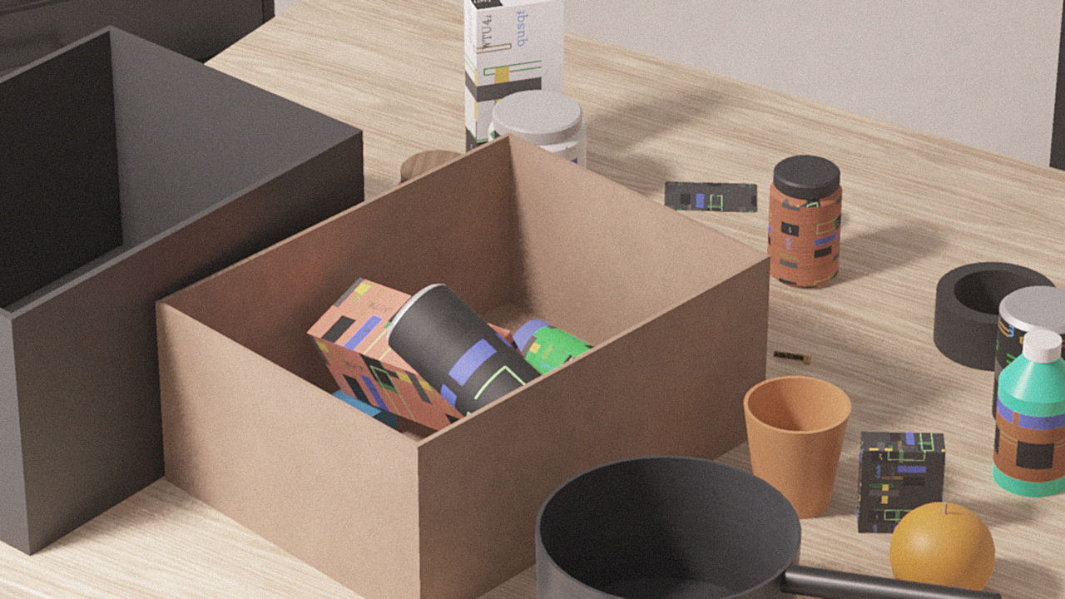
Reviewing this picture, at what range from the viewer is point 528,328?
10.476 ft

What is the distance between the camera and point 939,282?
3.281 meters

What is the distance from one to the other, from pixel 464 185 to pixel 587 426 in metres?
0.337

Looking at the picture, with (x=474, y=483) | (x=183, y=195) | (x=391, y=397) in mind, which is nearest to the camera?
(x=474, y=483)

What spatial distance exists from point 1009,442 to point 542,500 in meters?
0.392

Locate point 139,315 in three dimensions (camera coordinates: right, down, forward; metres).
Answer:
(-0.313, 0.013, 3.010)

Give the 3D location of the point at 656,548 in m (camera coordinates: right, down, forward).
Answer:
(0.097, 0.195, 2.962)

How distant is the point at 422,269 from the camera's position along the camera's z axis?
3.234 m

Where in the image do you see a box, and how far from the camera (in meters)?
(897,477), 3.006 meters

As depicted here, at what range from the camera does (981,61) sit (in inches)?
203.06

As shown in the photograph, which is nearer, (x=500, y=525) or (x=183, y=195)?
(x=500, y=525)

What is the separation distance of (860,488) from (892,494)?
2.6 centimetres

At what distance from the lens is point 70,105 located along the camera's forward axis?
330.5cm

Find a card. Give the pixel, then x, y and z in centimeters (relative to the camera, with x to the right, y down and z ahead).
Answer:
(710, 196), at (16.5, -9.5, 350.6)

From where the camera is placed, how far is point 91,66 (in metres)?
3.310

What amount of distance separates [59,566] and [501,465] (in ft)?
1.207

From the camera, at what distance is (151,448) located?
3078mm

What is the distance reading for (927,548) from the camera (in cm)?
290.7

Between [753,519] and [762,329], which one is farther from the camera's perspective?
[762,329]
